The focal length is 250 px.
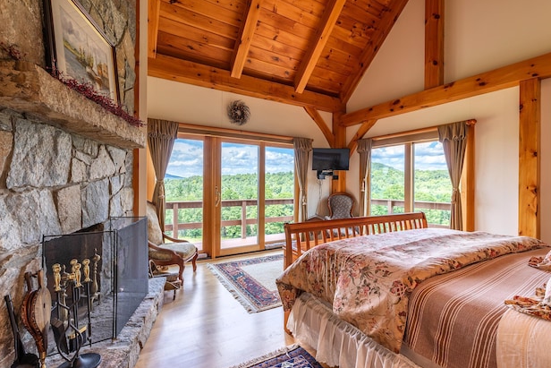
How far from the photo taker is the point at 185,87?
382 centimetres

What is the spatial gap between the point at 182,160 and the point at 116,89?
6.47 feet

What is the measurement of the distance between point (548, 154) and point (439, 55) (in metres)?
1.88

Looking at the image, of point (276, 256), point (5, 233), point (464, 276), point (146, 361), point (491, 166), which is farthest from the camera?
point (276, 256)

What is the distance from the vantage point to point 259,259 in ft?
13.3

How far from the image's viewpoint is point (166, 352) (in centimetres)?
184

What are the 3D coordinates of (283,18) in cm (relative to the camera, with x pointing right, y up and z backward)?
(12, 251, -375)

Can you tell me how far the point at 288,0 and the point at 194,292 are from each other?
4.10 m

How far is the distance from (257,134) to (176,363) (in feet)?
11.0

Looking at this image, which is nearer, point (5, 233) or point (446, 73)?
point (5, 233)

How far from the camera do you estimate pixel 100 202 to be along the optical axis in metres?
1.76

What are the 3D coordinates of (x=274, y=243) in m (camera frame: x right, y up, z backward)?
(-0.02, -1.12, -4.66)

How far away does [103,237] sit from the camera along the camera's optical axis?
171 centimetres

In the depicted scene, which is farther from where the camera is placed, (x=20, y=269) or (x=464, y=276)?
(x=464, y=276)

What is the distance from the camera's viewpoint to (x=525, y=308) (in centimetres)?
91

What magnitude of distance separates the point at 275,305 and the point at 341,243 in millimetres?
1200

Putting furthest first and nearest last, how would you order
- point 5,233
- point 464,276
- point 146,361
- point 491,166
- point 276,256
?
point 276,256 > point 491,166 > point 146,361 > point 464,276 > point 5,233

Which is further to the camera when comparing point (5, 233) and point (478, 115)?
point (478, 115)

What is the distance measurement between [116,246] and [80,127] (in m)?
0.74

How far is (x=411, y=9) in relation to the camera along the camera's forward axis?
3929 millimetres

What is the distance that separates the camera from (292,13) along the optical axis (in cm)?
373

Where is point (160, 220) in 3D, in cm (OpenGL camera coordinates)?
(-161, -51, -351)

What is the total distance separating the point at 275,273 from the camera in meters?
3.41
